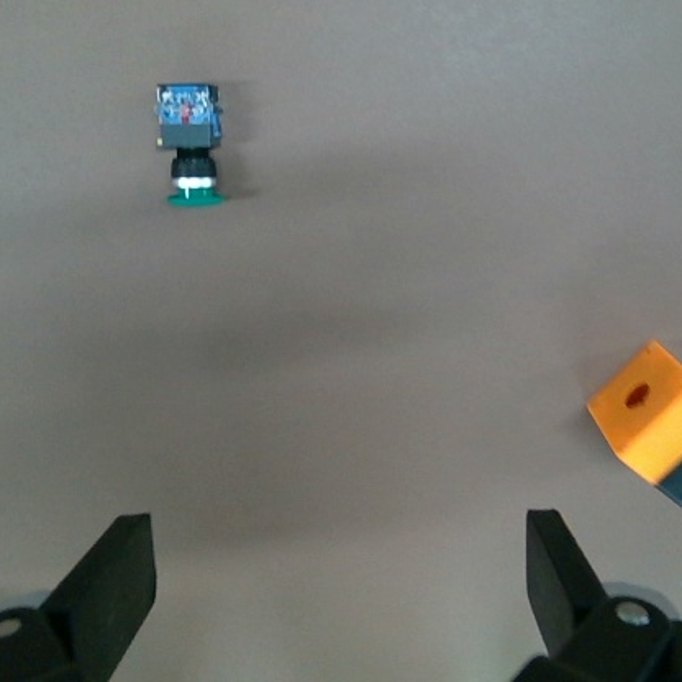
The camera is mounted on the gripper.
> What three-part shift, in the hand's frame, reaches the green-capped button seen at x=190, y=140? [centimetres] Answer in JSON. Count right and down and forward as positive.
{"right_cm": -11, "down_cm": -13, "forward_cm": 26}
